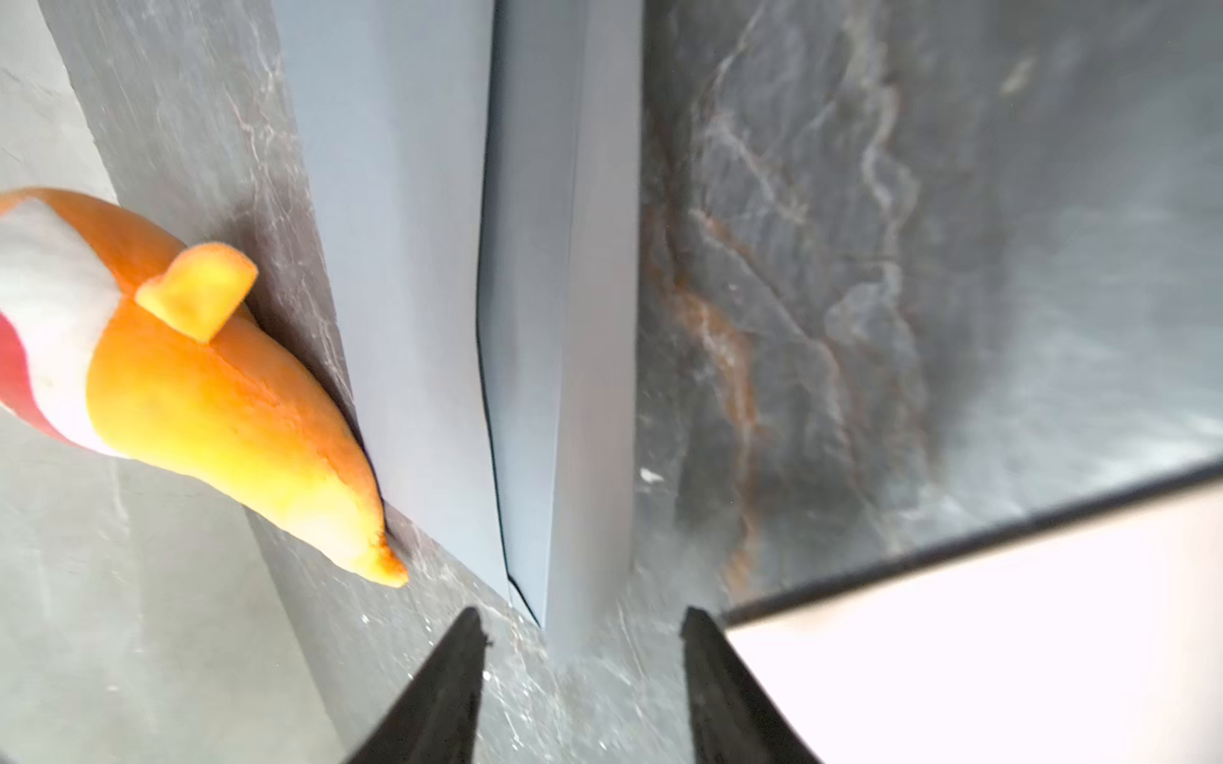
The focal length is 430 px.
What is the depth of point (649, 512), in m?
0.12
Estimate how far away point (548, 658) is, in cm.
17.9
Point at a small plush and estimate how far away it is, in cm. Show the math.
Position in the image: (142, 367)
Opposite edges: (166, 468), (256, 270)
Span in the image = √((256 - 166)² + (468 - 270)²) = 217 px
Real span ≈ 8.1 cm
Depth = focal length · real span / span in the image = 430 · 8.1 / 217 = 16.1 cm
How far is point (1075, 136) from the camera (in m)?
0.05
